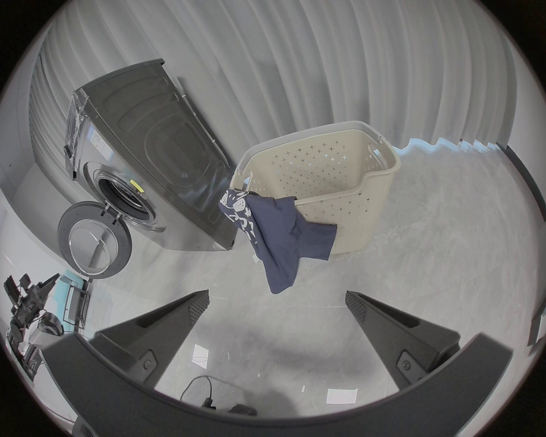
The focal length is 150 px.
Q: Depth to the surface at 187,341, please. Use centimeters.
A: 48.2 cm
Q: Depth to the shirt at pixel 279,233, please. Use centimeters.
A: 31.5 cm
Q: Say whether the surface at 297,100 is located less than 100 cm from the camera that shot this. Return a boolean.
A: true
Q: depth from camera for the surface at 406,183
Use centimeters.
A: 54.4 cm
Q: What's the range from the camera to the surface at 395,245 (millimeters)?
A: 434 mm
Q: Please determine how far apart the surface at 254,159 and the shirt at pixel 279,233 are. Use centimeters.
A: 28.5 cm
